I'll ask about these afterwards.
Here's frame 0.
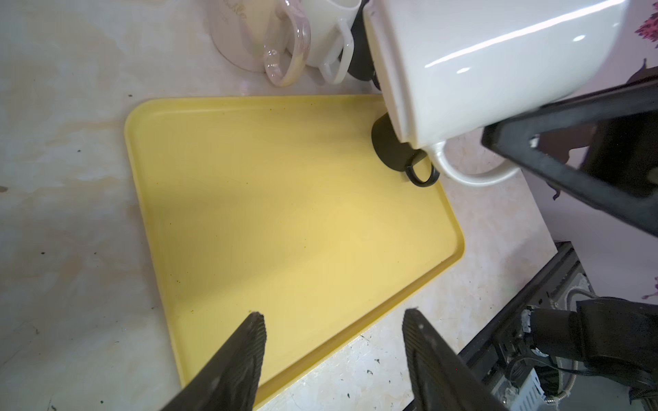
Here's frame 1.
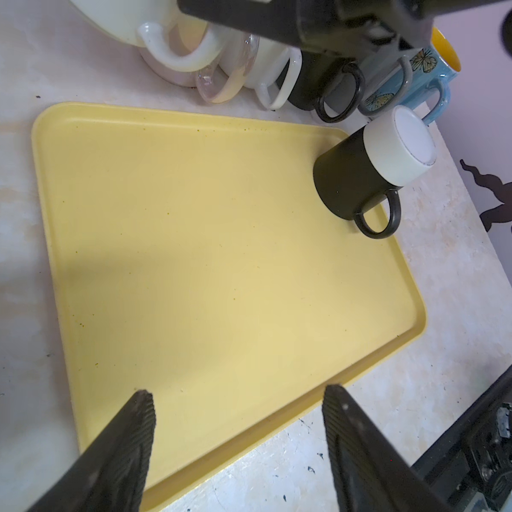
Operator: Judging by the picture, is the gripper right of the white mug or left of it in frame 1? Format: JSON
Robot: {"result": "right"}
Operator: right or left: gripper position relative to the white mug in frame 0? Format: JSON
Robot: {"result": "left"}
